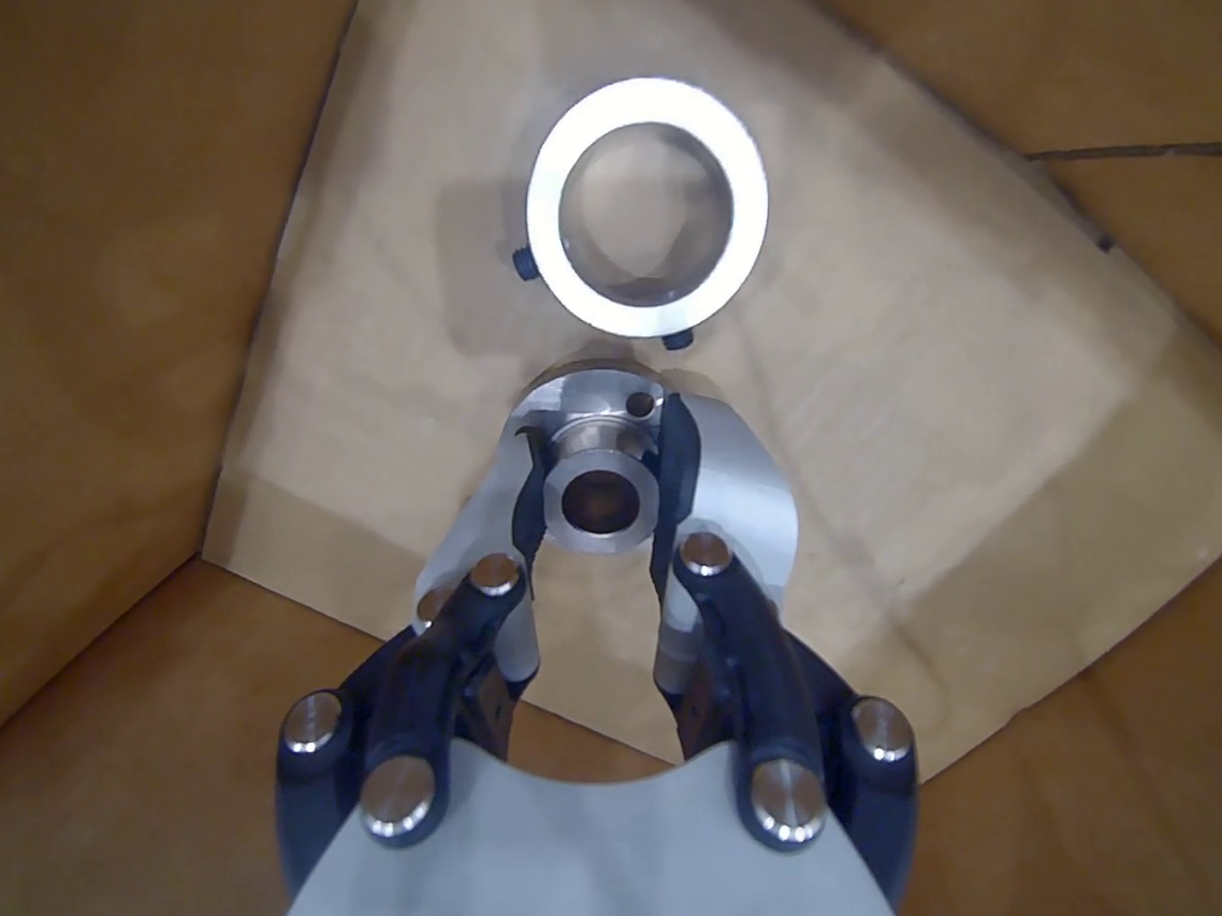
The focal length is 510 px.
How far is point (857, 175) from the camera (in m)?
0.109
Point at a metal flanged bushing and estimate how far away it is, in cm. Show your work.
Pixel: (627, 103)
Opposite edges: (642, 336), (651, 78)
Size in the image = sqrt((651 - 642)^2 + (336 - 78)^2) = 258 px
True size: about 4.9 cm
Distance from the camera = focal length * true size / size in the image = 510 * 4.9 / 258 = 9.7 cm
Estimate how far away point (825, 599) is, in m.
0.160
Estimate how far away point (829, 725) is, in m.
0.072
